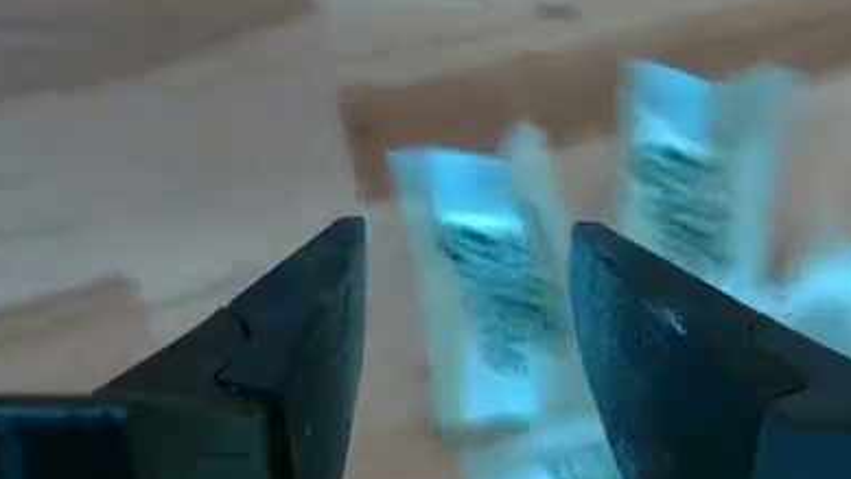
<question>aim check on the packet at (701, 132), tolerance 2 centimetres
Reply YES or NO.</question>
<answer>NO.</answer>
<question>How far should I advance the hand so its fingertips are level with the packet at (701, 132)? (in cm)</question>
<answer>3.0</answer>
